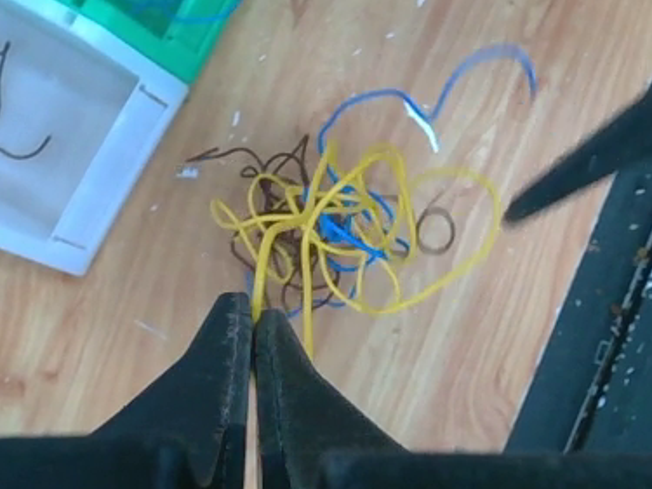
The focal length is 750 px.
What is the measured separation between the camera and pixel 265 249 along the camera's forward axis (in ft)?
1.408

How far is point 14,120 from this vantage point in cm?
42.6

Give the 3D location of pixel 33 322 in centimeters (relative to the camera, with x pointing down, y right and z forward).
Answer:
(4.6, -17.4, 43.1)

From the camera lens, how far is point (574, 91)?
0.437 m

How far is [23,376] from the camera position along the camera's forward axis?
0.431 m

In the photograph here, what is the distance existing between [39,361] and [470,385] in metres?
0.251

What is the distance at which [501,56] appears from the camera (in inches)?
17.16

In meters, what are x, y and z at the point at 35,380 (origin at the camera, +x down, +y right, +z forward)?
(0.080, -0.172, 0.432)

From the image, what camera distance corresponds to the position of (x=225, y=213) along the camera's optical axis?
0.433 metres

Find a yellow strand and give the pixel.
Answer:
(312, 254)

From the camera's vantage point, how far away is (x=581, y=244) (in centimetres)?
43.7

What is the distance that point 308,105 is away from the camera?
43.4 centimetres

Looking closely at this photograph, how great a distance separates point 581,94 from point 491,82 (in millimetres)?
51

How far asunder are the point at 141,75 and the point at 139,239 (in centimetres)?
10.0

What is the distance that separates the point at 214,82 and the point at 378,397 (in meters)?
0.205
